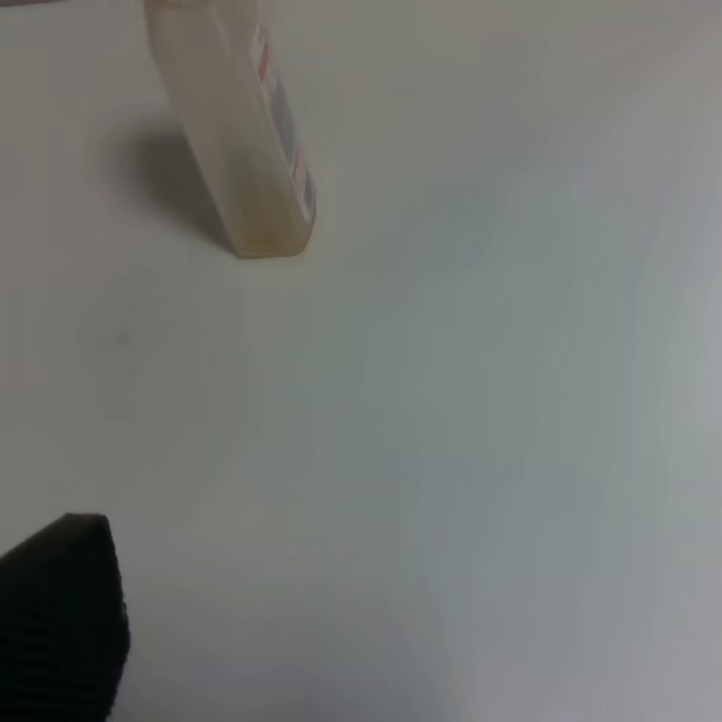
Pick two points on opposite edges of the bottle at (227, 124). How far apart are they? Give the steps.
Real span ≈ 5.5 cm
Endpoints: (186, 137), (289, 107)
Span in pixels = √((289 − 186)² + (137 − 107)²) = 107 px
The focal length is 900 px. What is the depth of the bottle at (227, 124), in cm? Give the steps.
Distance from the camera = focal length × real span / span in pixels = 900 × 5.5 / 107 = 46.3 cm
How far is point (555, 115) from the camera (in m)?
0.587
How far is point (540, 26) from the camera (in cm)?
64.8
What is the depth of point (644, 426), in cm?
43.9
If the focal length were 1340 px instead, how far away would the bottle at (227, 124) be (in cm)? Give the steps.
Distance from the camera = focal length × real span / span in pixels = 1340 × 5.5 / 107 = 68.9 cm
